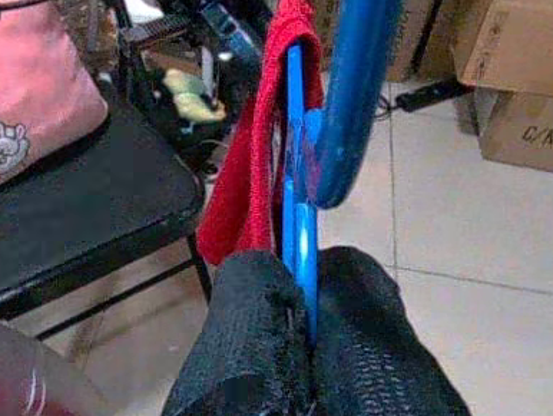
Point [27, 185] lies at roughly 30 inches from the camera.
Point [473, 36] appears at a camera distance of 50 inches.
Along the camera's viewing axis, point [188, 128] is 51 inches out.
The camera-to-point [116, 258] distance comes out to 29 inches.
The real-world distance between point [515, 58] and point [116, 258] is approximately 38 inches.
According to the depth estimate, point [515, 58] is 50 inches from the camera.
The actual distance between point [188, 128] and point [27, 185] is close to 22 inches.
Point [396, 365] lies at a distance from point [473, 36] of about 53 inches.
